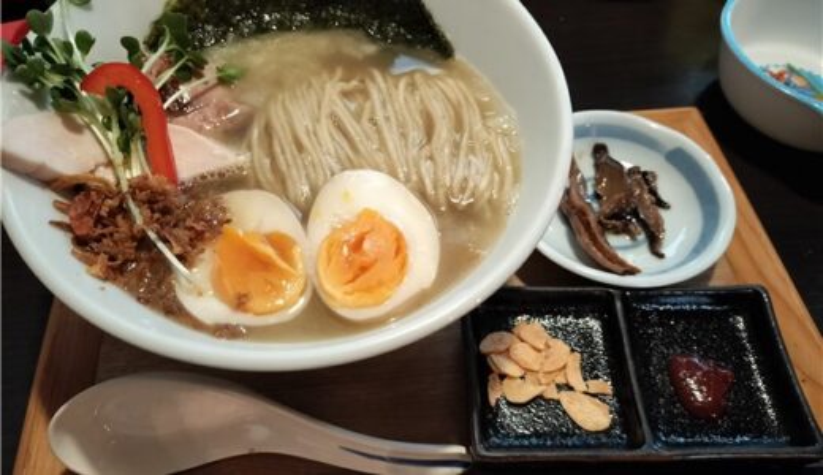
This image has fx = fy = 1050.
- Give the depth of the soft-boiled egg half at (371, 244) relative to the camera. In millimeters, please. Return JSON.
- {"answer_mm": 374}
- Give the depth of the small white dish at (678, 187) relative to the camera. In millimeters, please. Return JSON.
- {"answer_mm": 493}
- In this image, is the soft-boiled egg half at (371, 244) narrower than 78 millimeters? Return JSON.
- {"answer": true}
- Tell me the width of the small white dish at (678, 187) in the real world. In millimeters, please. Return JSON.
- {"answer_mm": 89}
